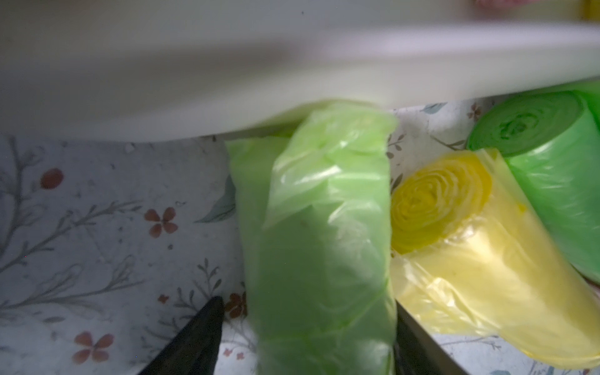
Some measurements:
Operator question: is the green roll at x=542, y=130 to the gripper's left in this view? no
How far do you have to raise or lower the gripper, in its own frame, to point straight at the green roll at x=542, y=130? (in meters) up 0.066 metres
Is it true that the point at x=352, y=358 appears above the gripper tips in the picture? no
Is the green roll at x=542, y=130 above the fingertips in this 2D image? yes
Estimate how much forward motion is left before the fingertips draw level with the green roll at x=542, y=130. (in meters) 0.034 metres
